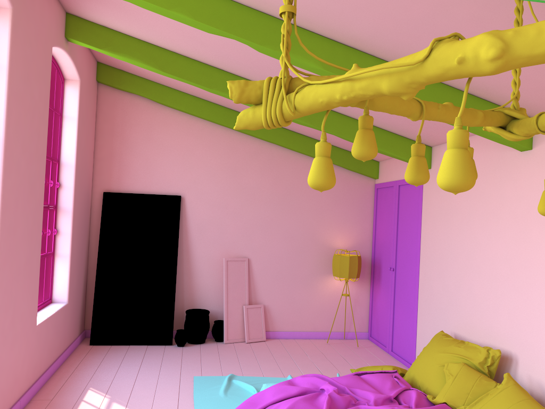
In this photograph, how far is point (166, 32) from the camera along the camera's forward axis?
16.3ft

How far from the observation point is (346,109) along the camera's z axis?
5.61 meters

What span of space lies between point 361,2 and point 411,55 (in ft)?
7.01

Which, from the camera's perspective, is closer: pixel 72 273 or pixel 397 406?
pixel 397 406

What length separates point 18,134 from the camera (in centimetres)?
410

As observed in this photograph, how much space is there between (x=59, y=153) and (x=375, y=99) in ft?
17.1

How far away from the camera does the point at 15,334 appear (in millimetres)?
4257

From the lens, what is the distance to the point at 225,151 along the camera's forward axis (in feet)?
24.5

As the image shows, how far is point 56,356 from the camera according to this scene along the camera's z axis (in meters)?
5.63

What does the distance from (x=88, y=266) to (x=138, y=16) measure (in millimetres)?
3921

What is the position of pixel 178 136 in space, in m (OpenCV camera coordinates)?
(-1.46, -1.14, 7.34)

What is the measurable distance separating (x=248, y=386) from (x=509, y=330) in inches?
108

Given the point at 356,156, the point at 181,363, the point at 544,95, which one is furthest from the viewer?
the point at 181,363

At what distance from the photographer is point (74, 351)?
6351 mm

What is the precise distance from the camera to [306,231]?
25.2ft

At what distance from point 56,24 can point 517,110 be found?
4.64 meters

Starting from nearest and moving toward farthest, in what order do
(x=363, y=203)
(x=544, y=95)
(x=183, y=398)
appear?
(x=544, y=95) → (x=183, y=398) → (x=363, y=203)

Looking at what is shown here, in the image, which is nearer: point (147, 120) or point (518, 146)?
point (518, 146)

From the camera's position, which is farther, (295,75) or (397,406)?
(295,75)

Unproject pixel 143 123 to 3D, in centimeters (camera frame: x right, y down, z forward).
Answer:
(-198, -133, 726)

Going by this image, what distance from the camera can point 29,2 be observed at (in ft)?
13.7

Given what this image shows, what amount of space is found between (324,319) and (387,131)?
3.34 metres

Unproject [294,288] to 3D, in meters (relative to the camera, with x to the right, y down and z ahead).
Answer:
(0.35, 1.27, 7.62)
